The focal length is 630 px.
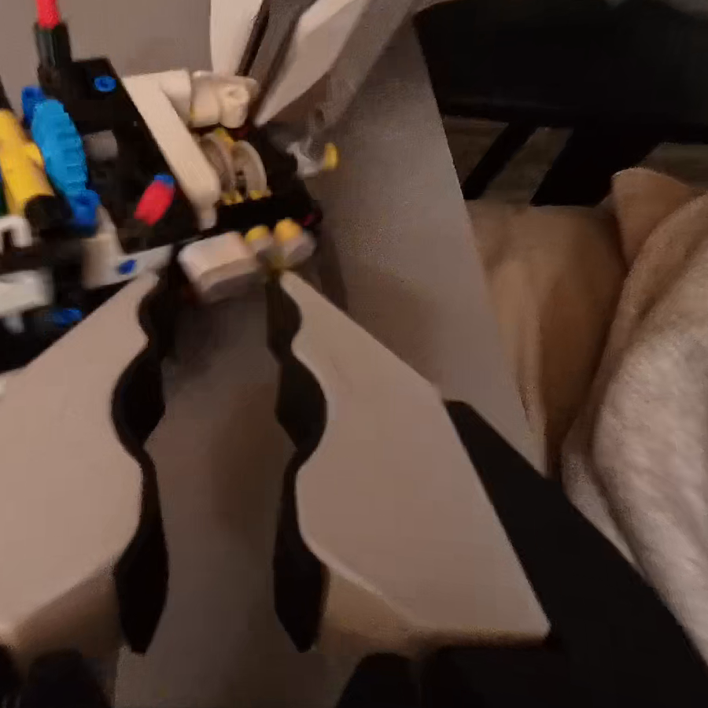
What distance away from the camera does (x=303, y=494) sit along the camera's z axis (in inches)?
3.14

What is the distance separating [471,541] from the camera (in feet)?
0.256

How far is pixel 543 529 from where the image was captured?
0.081 m

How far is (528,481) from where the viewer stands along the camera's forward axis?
8.7cm

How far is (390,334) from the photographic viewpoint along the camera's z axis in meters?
0.197

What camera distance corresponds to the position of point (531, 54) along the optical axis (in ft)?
1.164

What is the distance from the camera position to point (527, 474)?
0.089 metres

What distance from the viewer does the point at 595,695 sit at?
0.065m

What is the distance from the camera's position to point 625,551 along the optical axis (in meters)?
0.246
